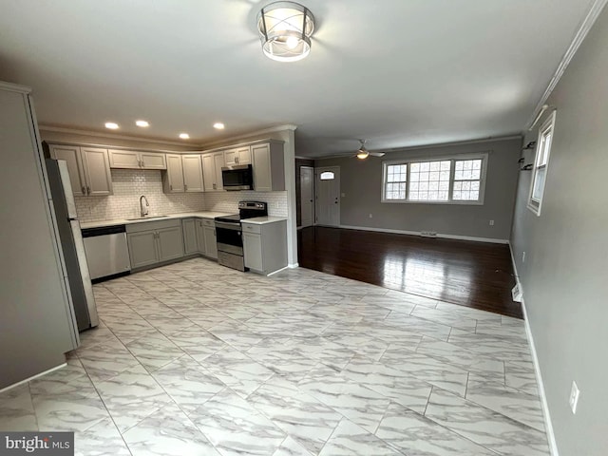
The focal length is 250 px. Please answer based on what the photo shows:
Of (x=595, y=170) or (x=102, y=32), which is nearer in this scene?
(x=595, y=170)

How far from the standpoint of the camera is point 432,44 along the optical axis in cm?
182

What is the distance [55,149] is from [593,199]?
5.71 meters

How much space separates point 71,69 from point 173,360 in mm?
2571

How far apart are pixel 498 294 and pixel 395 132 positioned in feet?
10.6

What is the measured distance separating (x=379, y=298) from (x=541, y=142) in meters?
2.78

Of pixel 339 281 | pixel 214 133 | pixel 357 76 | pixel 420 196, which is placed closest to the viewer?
pixel 357 76

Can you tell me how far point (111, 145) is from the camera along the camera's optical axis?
438cm

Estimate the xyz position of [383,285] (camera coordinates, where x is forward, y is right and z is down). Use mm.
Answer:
(3766, 1174, 851)

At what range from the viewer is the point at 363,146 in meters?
5.98

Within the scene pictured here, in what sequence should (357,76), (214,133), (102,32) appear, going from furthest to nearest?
(214,133) > (357,76) > (102,32)

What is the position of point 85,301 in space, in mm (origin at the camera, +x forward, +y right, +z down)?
(2674, -2302, 774)

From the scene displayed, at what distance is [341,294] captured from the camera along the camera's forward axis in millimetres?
3502

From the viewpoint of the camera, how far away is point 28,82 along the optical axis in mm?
2311

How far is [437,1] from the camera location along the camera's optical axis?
1.39 meters

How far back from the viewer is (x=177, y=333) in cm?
261

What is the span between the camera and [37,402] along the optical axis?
70.7 inches

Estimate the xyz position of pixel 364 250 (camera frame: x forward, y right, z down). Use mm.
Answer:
(5809, 1378, 510)

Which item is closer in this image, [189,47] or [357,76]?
[189,47]

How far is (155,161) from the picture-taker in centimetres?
487

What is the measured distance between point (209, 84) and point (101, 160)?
302cm

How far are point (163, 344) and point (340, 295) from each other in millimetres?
2103

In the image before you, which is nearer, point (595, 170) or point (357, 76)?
point (595, 170)
